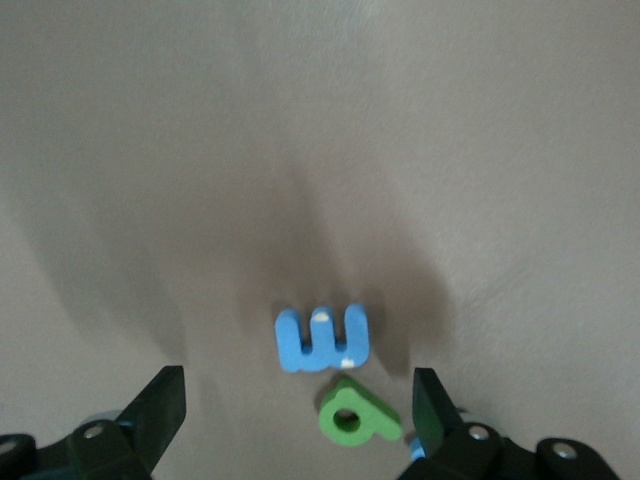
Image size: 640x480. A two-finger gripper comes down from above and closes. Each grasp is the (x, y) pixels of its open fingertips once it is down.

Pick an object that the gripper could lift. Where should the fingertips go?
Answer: [[256, 336], [392, 334]]

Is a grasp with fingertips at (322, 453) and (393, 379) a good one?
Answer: Yes

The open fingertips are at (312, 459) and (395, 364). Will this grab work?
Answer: Yes

